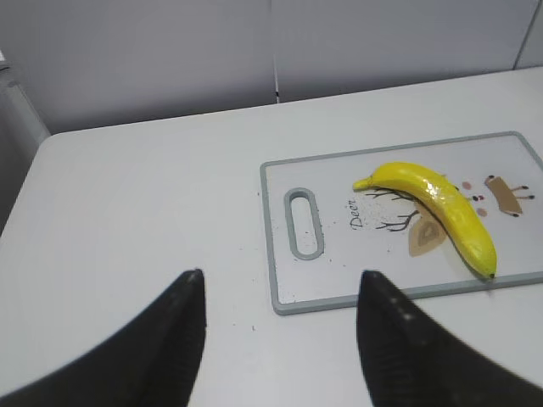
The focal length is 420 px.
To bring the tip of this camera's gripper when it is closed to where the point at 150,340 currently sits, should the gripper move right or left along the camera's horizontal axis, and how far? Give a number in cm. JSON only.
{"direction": "left", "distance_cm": 2.6}

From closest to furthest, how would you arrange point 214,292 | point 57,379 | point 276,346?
point 57,379
point 276,346
point 214,292

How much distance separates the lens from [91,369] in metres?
0.071

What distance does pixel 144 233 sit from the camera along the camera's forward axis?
52.2 centimetres

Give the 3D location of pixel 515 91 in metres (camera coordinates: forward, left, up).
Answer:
(0.636, -0.365, 0.150)

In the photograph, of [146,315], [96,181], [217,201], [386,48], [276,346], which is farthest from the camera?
[386,48]

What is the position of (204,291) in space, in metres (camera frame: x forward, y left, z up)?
(0.115, 0.019, -0.028)

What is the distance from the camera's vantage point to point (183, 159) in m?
0.606

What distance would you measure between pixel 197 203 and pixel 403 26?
1.320 ft

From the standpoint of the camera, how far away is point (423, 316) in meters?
0.092

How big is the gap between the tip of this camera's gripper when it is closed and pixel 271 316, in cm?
32.8

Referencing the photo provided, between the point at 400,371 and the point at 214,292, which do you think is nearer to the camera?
the point at 400,371

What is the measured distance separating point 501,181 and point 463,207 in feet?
0.333

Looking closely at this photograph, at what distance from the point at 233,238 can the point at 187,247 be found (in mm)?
56

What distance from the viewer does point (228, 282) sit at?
0.464m

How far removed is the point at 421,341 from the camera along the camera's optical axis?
8.1 cm

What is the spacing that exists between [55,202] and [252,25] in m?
0.372

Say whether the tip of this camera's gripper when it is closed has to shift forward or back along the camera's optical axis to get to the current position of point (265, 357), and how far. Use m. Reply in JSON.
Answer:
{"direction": "forward", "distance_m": 0.286}

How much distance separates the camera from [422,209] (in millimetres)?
497

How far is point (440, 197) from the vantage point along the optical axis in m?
0.468

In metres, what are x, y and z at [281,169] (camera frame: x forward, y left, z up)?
(0.568, -0.010, 0.030)

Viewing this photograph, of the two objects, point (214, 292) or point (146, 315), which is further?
point (214, 292)

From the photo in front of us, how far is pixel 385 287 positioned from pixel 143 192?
0.508 meters

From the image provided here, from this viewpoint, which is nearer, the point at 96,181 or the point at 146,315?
the point at 146,315

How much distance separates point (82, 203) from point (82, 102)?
20.4 cm

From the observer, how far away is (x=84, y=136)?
26.08 inches

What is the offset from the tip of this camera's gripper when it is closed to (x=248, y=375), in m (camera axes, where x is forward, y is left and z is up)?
(0.277, 0.027, -0.142)
